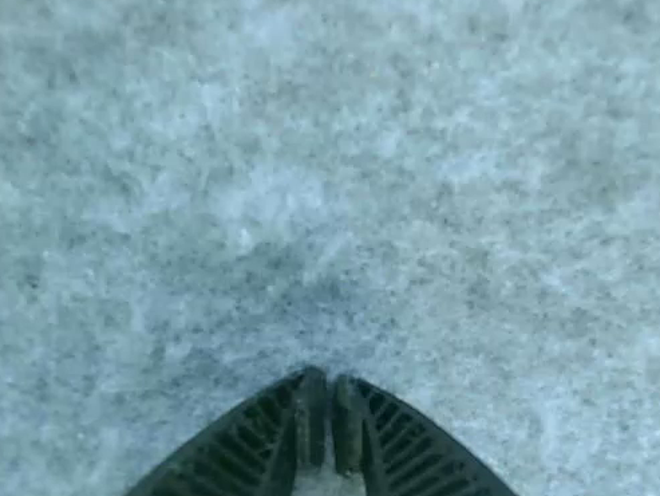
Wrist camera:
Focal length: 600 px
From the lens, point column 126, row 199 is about 0.11 m away.
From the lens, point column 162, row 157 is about 0.11 m away.
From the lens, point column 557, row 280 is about 0.11 m away.
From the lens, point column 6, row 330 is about 0.12 m away.
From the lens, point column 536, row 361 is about 0.11 m away.
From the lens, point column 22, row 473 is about 0.12 m away.
